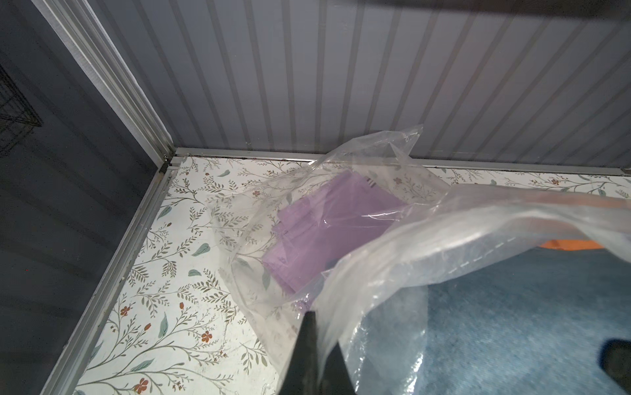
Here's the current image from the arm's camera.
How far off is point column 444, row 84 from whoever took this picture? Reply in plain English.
I'd say 16.3in.

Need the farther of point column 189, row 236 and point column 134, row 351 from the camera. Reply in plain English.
It would be point column 189, row 236.

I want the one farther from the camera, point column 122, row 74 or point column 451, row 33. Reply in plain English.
Point column 122, row 74 is further.

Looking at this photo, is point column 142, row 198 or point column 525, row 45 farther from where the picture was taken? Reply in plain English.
Point column 142, row 198 is further.

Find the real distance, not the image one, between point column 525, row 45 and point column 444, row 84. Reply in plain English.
They're about 4.7in apart.

